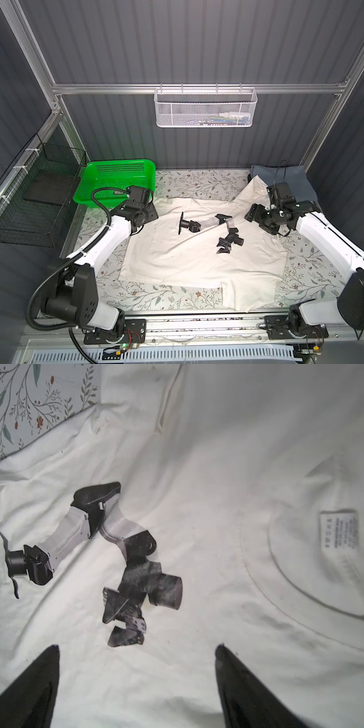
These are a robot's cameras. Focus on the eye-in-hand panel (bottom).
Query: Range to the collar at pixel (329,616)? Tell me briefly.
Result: Its depth is about 20.8 cm.
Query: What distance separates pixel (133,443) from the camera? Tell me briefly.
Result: I'd say 22.0 cm.
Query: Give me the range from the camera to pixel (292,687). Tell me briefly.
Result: It's 22.3 cm away.
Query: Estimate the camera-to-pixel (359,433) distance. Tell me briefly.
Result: Its depth is about 18.6 cm.
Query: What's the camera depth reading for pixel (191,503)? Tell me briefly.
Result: 21.7 cm, roughly.
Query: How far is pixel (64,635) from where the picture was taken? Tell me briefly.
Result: Looks like 28.0 cm.
